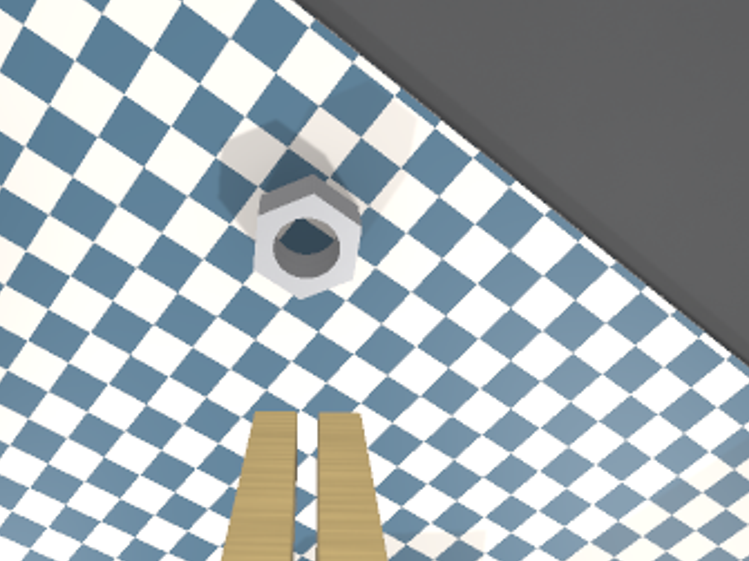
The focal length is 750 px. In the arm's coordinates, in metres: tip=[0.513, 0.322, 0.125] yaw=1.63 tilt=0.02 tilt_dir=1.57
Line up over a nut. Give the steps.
Nut: pixel (298, 264)
Where the gripper would land: (306, 228)
Gap right in the picture: about -0.001 m
Gap up in the picture: about -0.006 m
Picture right, in the arm's axes = (cos(yaw), sin(yaw)) = (cos(1.63), sin(1.63)) = (-0.059, 0.998)
Picture up, in the arm's axes = (-sin(yaw), cos(yaw)) = (-0.998, -0.059)
Move = gap right * picture right + gap up * picture up = -0.001 * (-0.059, 0.998) + (-0.006) * (-0.998, -0.059) = (0.006, -0.001) m
Goal = tip + move = (0.513, 0.322) + (0.006, -0.001) = (0.519, 0.321) m
Distance to move = sqrt(0.006^2 + (-0.001)^2) = 0.006 m
Already lined up (within 0.02 m)? 0.006 < 0.02, so yes
